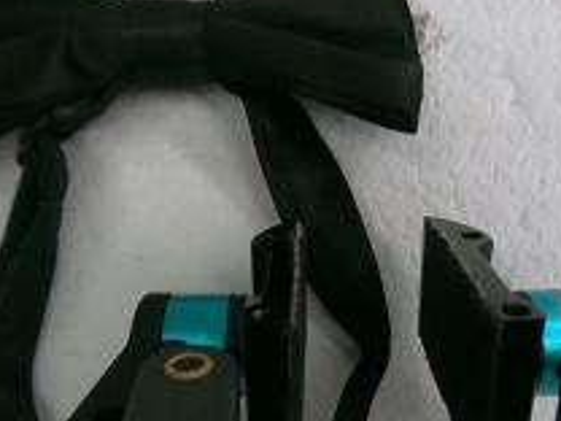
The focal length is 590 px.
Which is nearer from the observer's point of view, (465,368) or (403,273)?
(465,368)

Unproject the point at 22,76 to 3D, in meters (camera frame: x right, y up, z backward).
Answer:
(-0.049, 0.025, -0.114)

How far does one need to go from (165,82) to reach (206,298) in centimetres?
5.4

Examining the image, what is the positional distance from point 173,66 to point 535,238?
0.268 feet

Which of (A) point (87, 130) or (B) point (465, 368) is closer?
(B) point (465, 368)

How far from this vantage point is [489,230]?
4.79 inches

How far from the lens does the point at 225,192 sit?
12.4 centimetres

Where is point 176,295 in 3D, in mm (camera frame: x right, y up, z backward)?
(-15, -13, -86)

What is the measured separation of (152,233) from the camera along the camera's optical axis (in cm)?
12.3

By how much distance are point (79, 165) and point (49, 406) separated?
0.160 feet

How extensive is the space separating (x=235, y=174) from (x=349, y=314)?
1.50 inches

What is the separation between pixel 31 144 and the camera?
11.9 centimetres

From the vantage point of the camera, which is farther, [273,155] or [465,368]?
[273,155]

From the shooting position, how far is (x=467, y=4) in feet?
0.428

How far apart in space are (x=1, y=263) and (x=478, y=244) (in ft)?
0.300

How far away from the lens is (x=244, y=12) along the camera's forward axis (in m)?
0.113

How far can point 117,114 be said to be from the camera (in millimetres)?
127

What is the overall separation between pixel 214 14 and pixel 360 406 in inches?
3.19

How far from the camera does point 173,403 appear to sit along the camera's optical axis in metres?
0.063

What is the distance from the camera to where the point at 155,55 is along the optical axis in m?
0.114

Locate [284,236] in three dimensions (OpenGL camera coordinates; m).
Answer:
(0.001, -0.004, -0.089)
